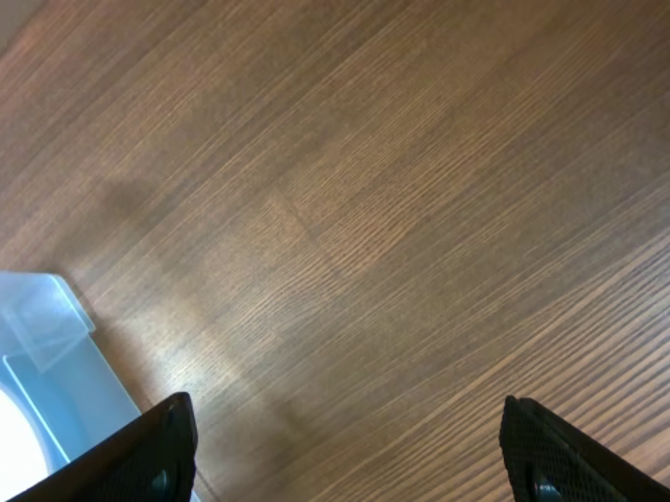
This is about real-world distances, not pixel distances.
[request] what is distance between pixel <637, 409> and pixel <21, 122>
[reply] 58.6 cm
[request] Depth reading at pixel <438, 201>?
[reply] 34.8 cm
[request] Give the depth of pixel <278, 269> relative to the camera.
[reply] 38.2 cm
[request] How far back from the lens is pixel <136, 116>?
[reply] 41.5 cm
